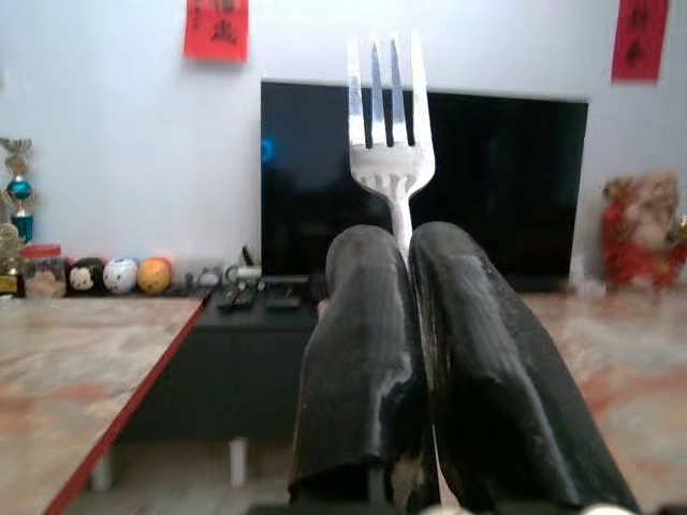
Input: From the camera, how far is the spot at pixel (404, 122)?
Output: 12 centimeters
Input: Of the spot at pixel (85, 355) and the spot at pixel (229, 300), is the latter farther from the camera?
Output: yes
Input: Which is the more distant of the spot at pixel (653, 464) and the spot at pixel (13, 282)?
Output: the spot at pixel (13, 282)
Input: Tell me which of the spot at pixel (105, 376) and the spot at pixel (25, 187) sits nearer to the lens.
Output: the spot at pixel (105, 376)
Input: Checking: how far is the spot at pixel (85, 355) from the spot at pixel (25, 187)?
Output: 115 centimeters
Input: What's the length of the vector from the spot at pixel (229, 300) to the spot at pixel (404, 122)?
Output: 128 centimeters
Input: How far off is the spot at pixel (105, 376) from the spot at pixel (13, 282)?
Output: 115 centimeters
